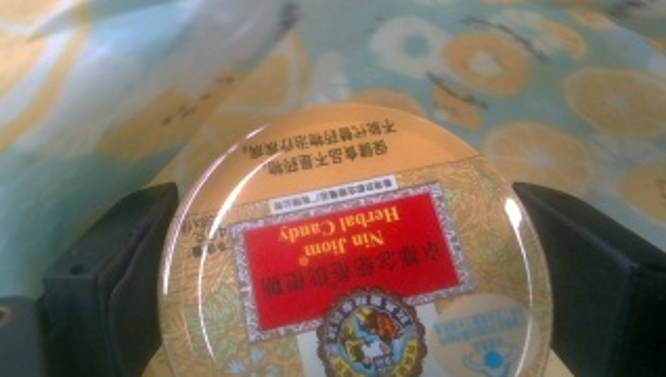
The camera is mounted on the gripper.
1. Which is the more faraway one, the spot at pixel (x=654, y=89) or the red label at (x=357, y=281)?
spot at pixel (x=654, y=89)
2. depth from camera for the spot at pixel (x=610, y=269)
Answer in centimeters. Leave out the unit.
6.9
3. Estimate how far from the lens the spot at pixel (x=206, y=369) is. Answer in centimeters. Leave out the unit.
6.1
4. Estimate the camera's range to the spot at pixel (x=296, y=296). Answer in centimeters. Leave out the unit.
6.4
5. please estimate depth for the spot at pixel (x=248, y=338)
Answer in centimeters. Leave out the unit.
6.2
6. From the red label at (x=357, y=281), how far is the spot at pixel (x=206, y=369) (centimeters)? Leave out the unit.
2.4
